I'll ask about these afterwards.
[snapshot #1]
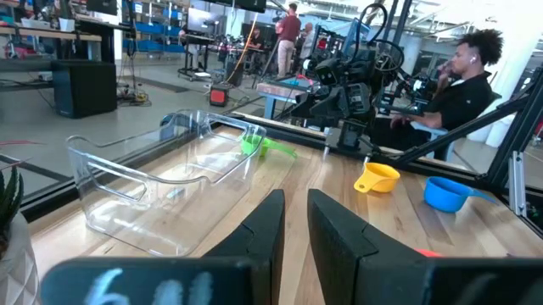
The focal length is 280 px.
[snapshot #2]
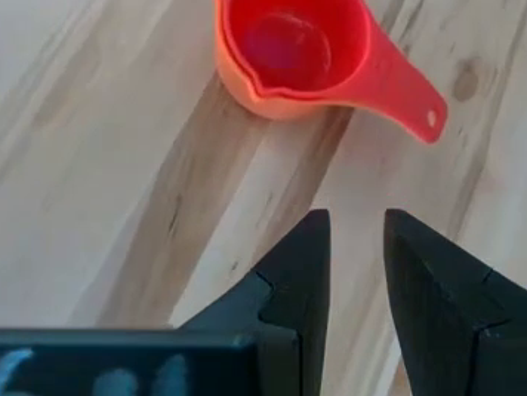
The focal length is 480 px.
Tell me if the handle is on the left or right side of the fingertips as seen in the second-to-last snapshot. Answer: left
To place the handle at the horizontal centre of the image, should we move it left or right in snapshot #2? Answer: left
